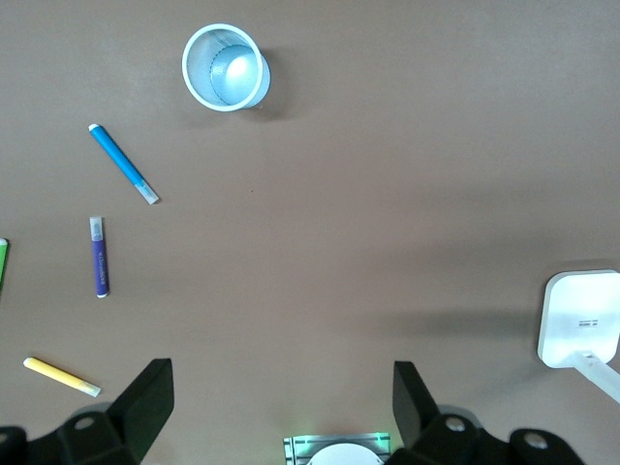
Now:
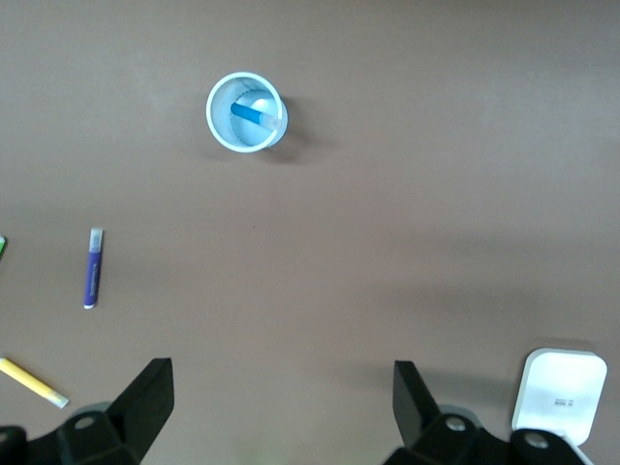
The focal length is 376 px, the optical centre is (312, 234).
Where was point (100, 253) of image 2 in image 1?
[103, 241]
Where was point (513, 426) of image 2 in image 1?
[540, 354]
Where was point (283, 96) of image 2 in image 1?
[261, 48]
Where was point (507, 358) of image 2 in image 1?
[526, 288]
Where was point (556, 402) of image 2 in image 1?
[580, 324]
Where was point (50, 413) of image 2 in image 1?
[85, 402]
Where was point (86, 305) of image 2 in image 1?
[99, 295]
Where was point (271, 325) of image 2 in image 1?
[285, 287]
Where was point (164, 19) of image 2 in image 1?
out of view
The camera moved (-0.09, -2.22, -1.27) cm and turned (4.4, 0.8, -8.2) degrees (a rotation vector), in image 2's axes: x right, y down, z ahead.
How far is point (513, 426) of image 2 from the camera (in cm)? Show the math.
In image 1: (540, 354)
Lens distortion: small
Without the rotation = (540, 354) rotated by (-4.4, -0.8, 8.2) degrees = (518, 418)
Disparity in y = 418 - 426 = -8 px, too small to triangulate
Depth by eye ≈ 61.5 cm
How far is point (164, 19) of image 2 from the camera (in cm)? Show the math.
In image 1: out of view, so can't triangulate
Depth by eye ≈ 50.8 cm
